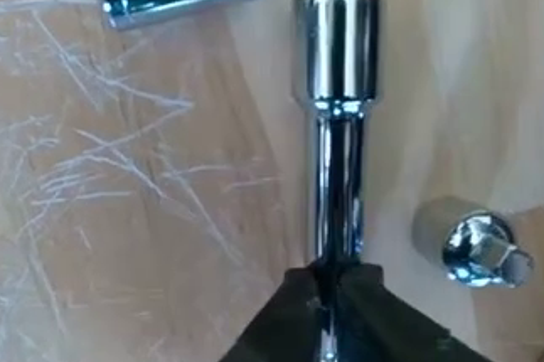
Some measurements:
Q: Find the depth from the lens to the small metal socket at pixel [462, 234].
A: It's about 10.3 cm away.
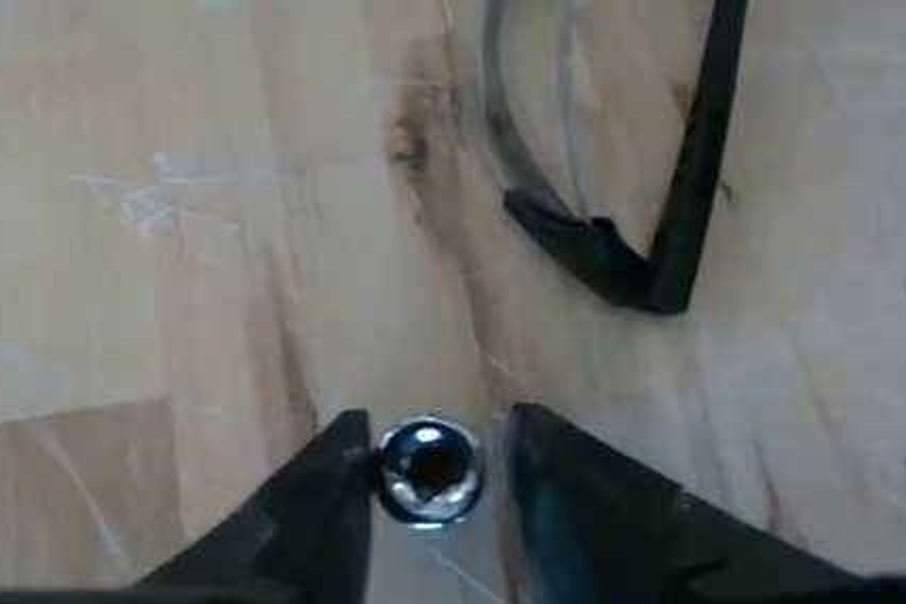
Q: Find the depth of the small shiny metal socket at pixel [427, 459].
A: It's about 9.5 cm away.
